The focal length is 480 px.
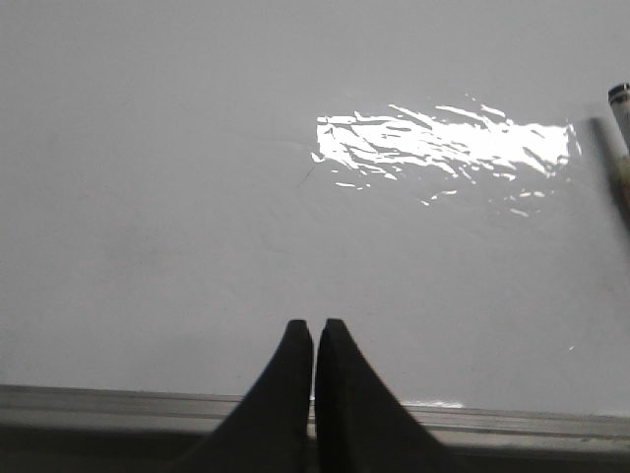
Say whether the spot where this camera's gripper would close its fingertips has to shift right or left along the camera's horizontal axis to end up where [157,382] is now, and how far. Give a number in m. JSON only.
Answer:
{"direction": "left", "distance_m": 0.079}

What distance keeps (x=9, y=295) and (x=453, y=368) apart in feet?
0.772

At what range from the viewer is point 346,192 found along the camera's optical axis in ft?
0.943

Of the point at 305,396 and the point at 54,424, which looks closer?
the point at 305,396

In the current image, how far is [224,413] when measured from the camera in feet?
0.811

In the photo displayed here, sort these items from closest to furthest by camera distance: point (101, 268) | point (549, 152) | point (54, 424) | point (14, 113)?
point (54, 424), point (101, 268), point (14, 113), point (549, 152)

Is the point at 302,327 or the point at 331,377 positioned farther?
the point at 302,327

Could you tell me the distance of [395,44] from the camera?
1.063 ft

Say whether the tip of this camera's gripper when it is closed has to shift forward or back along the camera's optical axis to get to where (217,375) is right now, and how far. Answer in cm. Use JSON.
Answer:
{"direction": "forward", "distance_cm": 13.5}

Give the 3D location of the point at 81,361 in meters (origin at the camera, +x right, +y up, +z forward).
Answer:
(-0.117, -0.072, 0.245)

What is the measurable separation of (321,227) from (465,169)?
9.7 cm

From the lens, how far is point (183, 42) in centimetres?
30.9

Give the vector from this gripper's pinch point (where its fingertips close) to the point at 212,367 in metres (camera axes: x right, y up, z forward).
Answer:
(-0.053, -0.044, 0.135)

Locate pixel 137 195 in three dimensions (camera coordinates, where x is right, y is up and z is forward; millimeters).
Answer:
(-100, 12, 273)

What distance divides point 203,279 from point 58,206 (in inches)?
3.49

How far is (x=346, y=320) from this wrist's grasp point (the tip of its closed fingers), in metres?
0.151

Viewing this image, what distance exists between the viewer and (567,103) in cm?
32.0

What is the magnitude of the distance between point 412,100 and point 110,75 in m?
0.188

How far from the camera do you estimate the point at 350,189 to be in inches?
11.36

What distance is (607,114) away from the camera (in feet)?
1.048

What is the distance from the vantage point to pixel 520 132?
1.020 ft

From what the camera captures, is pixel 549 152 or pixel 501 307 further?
pixel 549 152

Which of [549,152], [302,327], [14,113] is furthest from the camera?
[549,152]

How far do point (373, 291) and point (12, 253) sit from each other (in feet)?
0.635

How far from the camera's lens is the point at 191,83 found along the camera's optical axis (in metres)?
0.300

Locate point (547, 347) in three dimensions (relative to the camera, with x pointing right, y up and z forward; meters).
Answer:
(0.128, -0.072, 0.270)

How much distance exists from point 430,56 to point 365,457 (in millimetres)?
302
